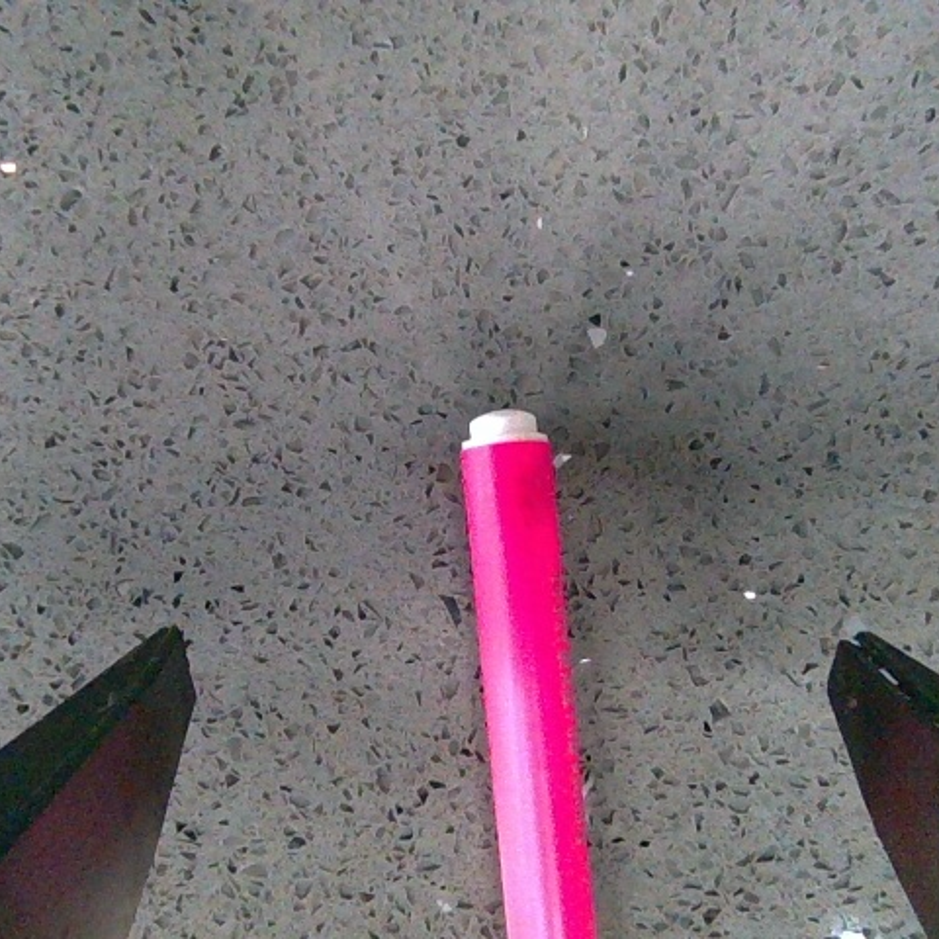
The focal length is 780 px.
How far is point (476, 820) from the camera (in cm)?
13.8
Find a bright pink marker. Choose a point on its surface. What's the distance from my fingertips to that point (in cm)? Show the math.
Where the fingertips would meet: at (492, 654), depth ≈ 10.0 cm
Bright pink marker: at (525, 685), depth ≈ 12.7 cm
Forward = object depth - fingertip depth = 12.7 - 10.0 = 2.7 cm
Right of the fingertips ≈ 0.7 cm
Down from the fingertips ≈ 1.1 cm
Distance = √(forward² + right² + down²) = √(2.7² + 0.7² + 1.1²) = 3.0 cm
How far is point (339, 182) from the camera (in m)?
0.148
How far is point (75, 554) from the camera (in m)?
0.148
